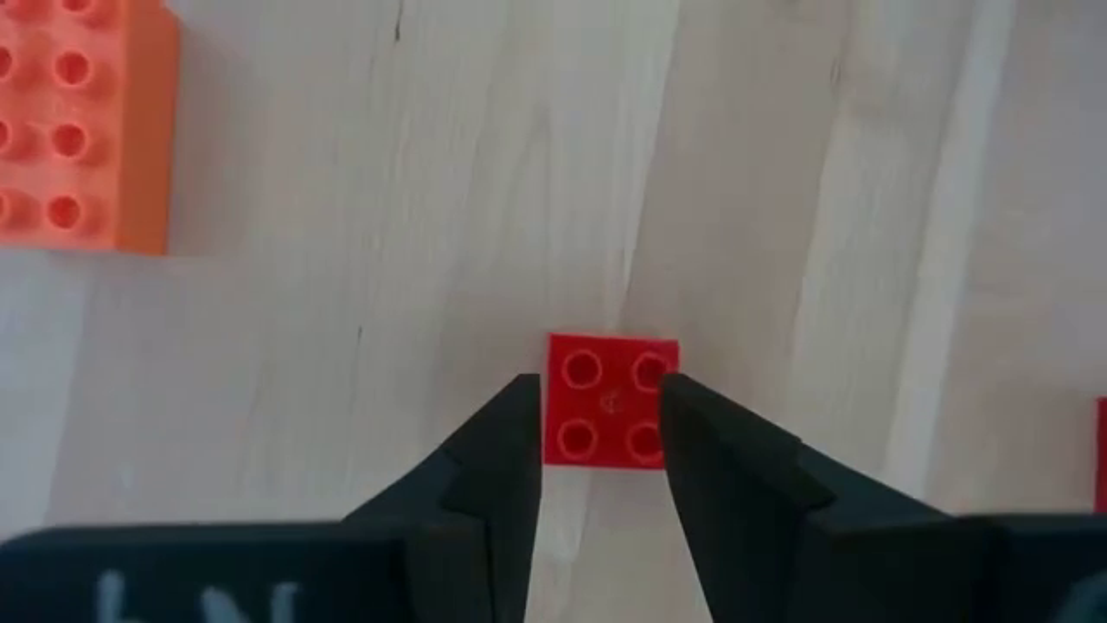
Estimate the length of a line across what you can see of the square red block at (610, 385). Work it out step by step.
Physical size ~ 3.0 cm
Endpoints: (605, 468), (614, 337)
Size in the image = sqrt((614 - 605)**2 + (468 - 337)**2) = 131 px
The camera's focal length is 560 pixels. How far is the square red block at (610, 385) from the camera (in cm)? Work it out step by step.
Depth = focal length * physical size / size in the image = 560 * 3.0 / 131 = 12.8 cm
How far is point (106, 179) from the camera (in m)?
0.130
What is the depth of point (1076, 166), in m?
0.157
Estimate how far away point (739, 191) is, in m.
0.153
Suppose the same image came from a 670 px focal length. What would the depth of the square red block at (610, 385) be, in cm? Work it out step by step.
Depth = focal length * physical size / size in the image = 670 * 3.0 / 131 = 15.3 cm
